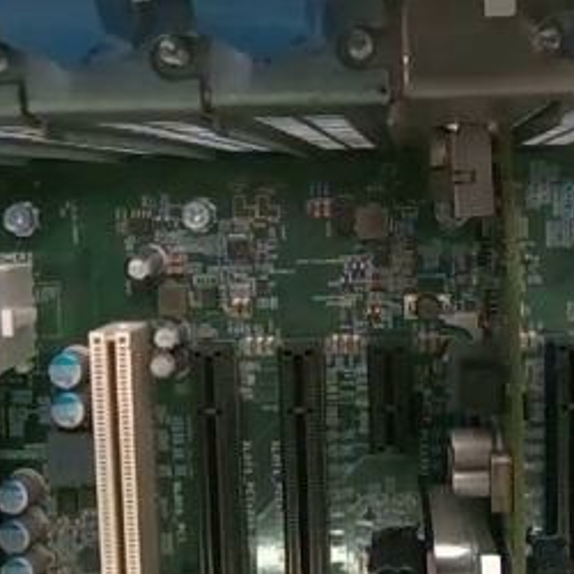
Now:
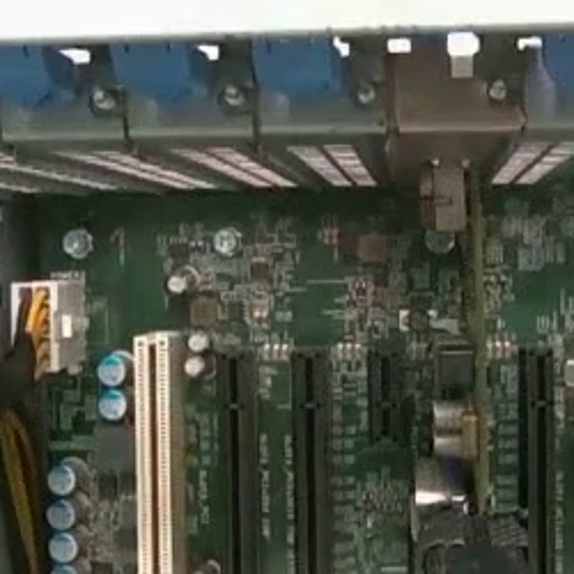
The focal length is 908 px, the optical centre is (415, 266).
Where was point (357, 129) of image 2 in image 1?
[347, 98]
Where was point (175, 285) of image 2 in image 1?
[136, 270]
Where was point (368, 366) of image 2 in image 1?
[368, 361]
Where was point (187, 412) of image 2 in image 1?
[157, 415]
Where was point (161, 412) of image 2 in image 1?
[124, 419]
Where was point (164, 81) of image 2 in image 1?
[65, 36]
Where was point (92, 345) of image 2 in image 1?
[44, 339]
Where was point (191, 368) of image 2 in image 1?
[158, 368]
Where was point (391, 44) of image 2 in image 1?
out of view
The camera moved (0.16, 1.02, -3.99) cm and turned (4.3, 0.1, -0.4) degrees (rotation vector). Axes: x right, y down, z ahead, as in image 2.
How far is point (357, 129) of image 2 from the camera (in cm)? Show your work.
Match in image 1: (347, 98)
Lens distortion: small
Corrected for the turn = (347, 98) rotated by (-4.3, -0.1, 0.4) degrees = (347, 167)
Parallax in y = 167 − 129 = 38 px
Pixels from centre = 167 − 266 = -99 px
Depth = (focal length × move down − pixels from centre × move ahead) ÷ parallax = (908 × 1.02 − (-99) × (-3.99)) ÷ 38 = (926.16 − 395.01) ÷ 38 = 531.15 ÷ 38 = 14.0 cm
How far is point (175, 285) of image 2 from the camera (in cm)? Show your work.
Match in image 1: (136, 270)
Lens distortion: small
Corrected for the turn = (136, 270) rotated by (-4.3, -0.1, 0.4) degrees = (133, 336)
Parallax in y = 336 − 285 = 51 px
Pixels from centre = 336 − 266 = 70 px
Depth = (focal length × move down − pixels from centre × move ahead) ÷ parallax = (908 × 1.02 − 70 × (-3.99)) ÷ 51 = (926.16 − (-279.3)) ÷ 51 = 1205.46 ÷ 51 = 23.6 cm
